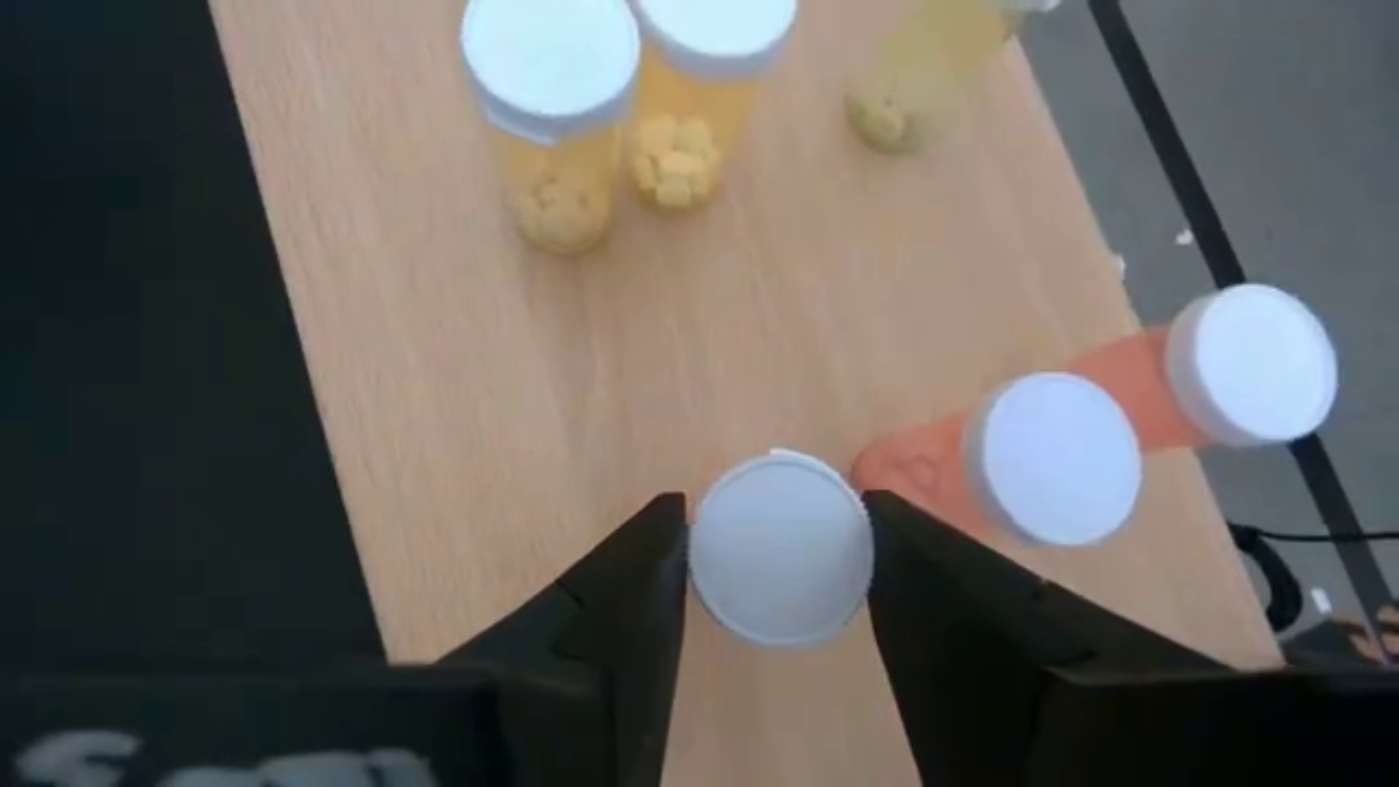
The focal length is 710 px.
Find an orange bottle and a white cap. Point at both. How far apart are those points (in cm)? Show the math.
Orange bottle: pixel (1021, 466), depth ~ 10.5 cm
White cap: pixel (1251, 353), depth ~ 11.5 cm
Difference across the image ~ 4.6 cm
Depth difference = 11.5 - 10.5 = 1.0 cm
Distance = sqrt(difference across the image**2 + depth difference**2) = sqrt(4.6**2 + 1.0**2) = 4.7 cm
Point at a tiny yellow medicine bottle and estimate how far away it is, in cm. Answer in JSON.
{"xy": [551, 51], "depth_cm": 10.6}
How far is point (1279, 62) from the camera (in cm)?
149.0
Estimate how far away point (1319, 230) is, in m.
1.419
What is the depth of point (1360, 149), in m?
1.473
